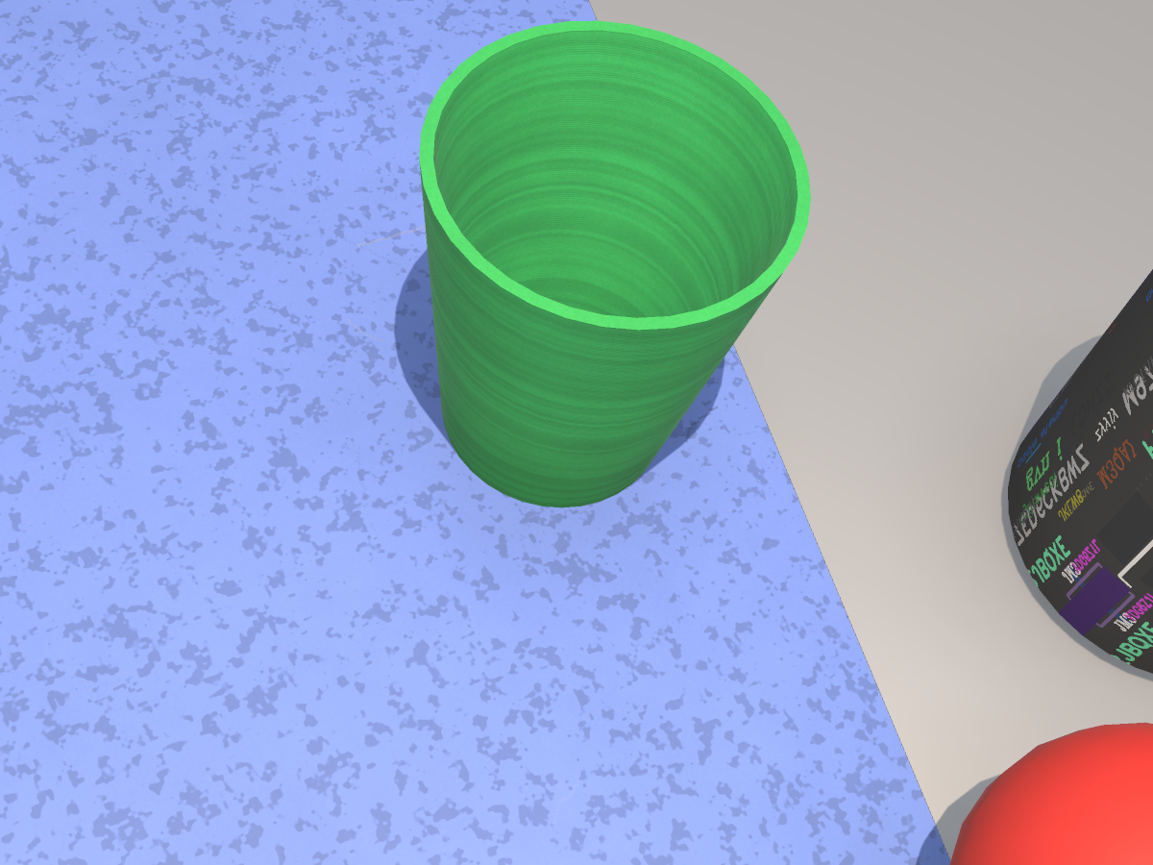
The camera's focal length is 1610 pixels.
1. Which has more distance from the camera: the spot at pixel x=1131, y=732 or the cup near x=600, y=225? Tell me briefly.
Looks like the cup near x=600, y=225.
2. Tell me how far into the scene the spot at pixel x=661, y=506 sits, measured from the camera. Tell me briefly.
Depth: 426 millimetres.
3. How far does the camera sit from the spot at pixel x=598, y=141? Tell me briefly.
397 millimetres.
4. Depth of the spot at pixel x=709, y=82 from the viewer? Tell me briefly.
About 374 millimetres.
5. What depth would a depth sensor at the camera report for the spot at pixel x=1043, y=476? Answer in a sentence.
It's about 413 millimetres away.
